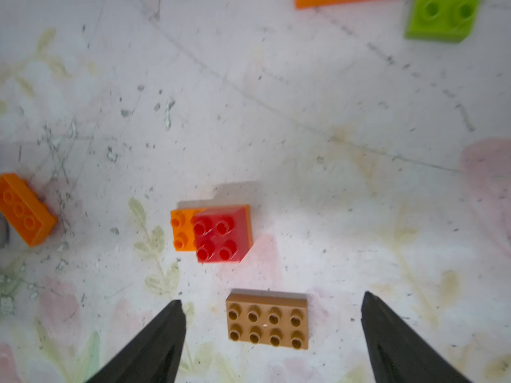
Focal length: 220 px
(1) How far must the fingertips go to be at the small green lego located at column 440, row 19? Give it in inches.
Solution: My estimate: 6.6 in.
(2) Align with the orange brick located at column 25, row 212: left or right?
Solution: left
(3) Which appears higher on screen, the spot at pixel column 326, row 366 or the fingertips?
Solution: The fingertips are higher in the photo.
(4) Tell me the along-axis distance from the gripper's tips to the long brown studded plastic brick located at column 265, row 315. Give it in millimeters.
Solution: It's 44 mm.
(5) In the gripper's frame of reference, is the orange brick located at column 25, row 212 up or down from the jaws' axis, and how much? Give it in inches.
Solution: Go 0.9 in down.
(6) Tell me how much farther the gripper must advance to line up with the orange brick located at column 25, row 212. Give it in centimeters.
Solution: 10.6 cm ahead.
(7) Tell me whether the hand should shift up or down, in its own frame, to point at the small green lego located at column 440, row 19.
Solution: You'd move up.
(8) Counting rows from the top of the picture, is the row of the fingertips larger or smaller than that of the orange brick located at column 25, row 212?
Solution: The row number is larger for the fingertips.
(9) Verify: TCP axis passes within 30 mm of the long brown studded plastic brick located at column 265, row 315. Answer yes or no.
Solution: no
